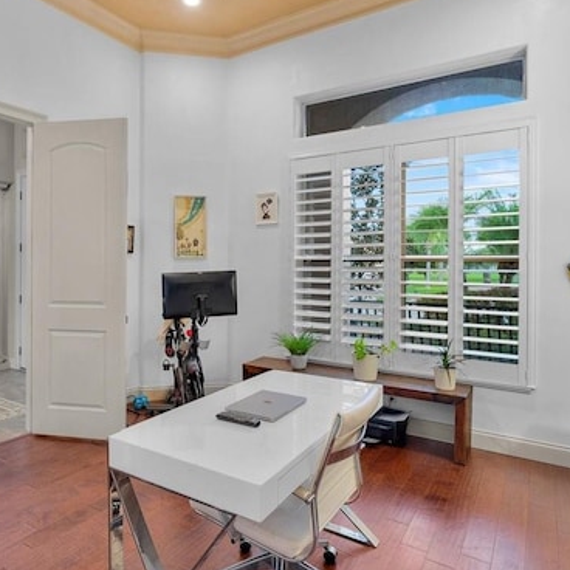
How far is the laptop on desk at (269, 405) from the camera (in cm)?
198.4
